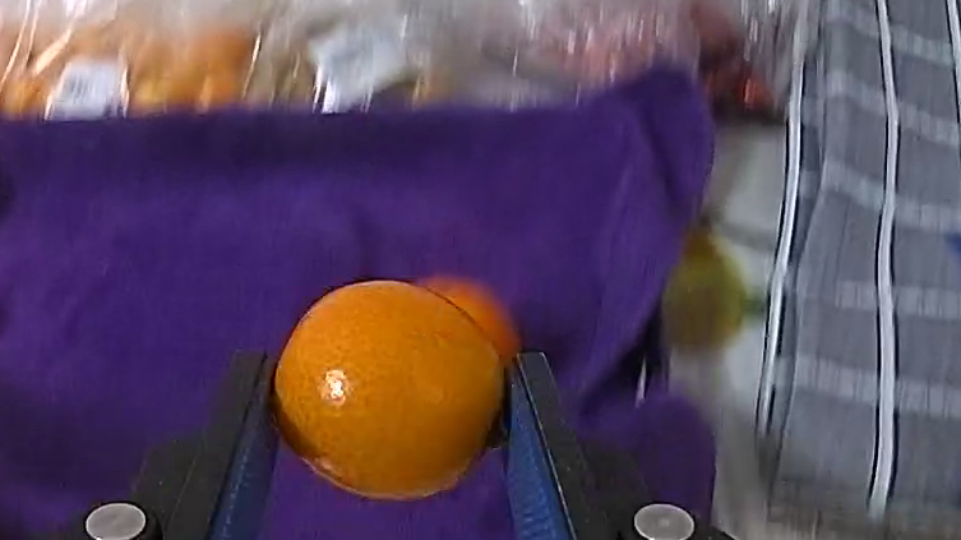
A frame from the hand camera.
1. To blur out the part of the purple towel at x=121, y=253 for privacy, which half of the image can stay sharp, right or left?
right
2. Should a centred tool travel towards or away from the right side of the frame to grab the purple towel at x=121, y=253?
away from
